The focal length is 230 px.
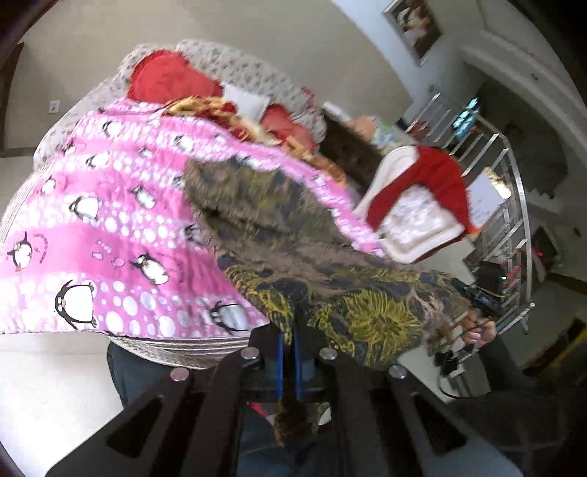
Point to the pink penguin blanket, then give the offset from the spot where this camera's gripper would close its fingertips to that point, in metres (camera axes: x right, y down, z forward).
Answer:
[110,228], offset (-0.224, -0.064, 0.097)

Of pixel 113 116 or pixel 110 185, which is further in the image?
pixel 113 116

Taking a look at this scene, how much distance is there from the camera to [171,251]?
11.13 inches

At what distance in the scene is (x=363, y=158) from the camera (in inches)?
55.40

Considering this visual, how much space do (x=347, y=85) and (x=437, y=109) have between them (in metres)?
1.605

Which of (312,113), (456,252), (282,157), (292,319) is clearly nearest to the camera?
(292,319)

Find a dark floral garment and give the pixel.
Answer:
[301, 257]

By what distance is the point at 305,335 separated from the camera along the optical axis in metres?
0.092

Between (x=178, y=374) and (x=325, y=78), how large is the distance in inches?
77.20

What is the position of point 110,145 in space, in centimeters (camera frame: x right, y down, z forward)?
(-34.8, -21.1, 31.5)

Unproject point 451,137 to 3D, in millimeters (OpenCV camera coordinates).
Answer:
(2565, -1737, 2397)

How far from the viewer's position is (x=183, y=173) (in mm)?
411

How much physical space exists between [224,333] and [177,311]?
6.2 cm

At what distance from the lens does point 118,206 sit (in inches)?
10.15

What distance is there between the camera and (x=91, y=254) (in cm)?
18.3

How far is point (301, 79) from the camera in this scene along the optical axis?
52.14 inches

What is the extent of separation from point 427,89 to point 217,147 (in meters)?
2.828

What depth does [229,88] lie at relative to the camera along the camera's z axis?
868mm

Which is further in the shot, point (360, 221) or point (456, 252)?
point (456, 252)
